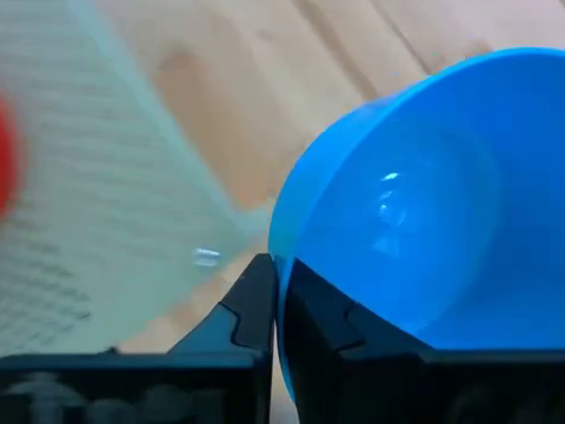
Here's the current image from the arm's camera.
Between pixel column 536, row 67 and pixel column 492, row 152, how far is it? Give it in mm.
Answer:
42 mm
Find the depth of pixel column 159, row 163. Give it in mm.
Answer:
192 mm
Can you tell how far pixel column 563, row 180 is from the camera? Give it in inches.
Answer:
5.3 in
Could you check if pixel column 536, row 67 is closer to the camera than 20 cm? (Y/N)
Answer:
Y
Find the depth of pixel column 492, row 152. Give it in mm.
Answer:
143 mm
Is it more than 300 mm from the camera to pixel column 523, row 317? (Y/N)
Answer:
N
